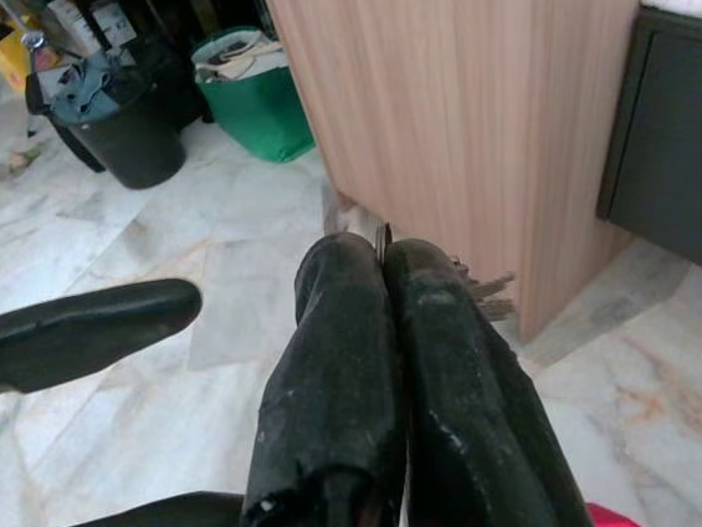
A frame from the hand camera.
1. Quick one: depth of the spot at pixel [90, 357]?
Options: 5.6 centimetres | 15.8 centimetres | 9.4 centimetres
15.8 centimetres
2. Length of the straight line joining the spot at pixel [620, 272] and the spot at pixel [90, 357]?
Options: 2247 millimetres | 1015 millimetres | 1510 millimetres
1015 millimetres
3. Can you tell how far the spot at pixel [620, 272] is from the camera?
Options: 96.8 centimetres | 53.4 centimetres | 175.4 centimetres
96.8 centimetres
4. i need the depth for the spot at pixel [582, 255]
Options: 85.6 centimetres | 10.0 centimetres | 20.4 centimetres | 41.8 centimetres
85.6 centimetres
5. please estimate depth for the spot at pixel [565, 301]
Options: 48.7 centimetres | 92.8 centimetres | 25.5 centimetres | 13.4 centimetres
92.8 centimetres
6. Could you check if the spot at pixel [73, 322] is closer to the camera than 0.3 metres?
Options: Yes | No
Yes
